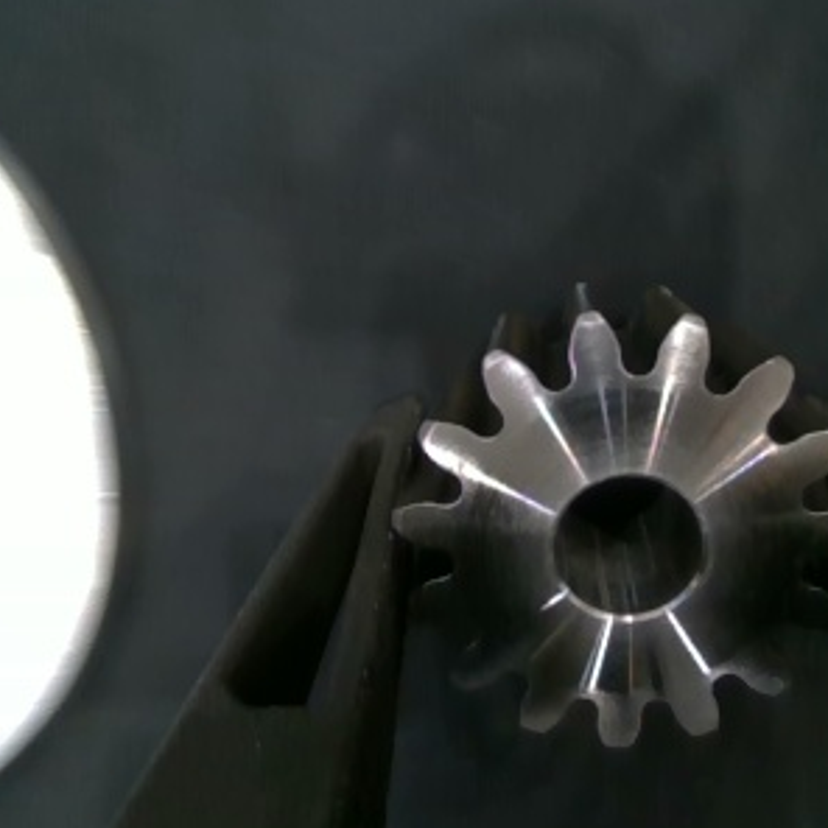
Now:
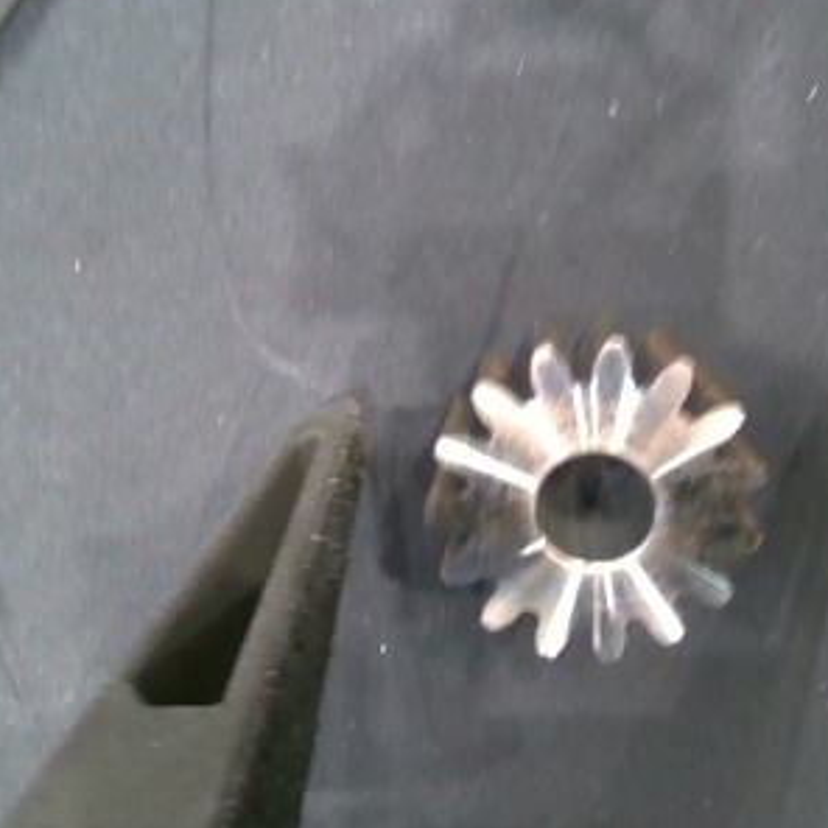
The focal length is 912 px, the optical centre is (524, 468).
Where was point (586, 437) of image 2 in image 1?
moved
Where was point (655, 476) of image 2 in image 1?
moved
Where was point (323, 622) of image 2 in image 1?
on the gripper
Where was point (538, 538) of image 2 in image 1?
moved
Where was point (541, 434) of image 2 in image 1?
moved
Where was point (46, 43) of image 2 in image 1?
[85, 738]
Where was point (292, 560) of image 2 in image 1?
on the gripper
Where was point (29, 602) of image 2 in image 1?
out of view
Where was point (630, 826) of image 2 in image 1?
out of view
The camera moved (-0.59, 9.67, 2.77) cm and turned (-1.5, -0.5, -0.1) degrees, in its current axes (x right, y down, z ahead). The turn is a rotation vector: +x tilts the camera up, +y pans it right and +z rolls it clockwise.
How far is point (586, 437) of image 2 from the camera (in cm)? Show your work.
Match in image 1: it moved, so can't triangulate
Depth ≈ 11.0 cm
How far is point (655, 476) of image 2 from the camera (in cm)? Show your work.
Match in image 1: it moved, so can't triangulate
Depth ≈ 11.0 cm
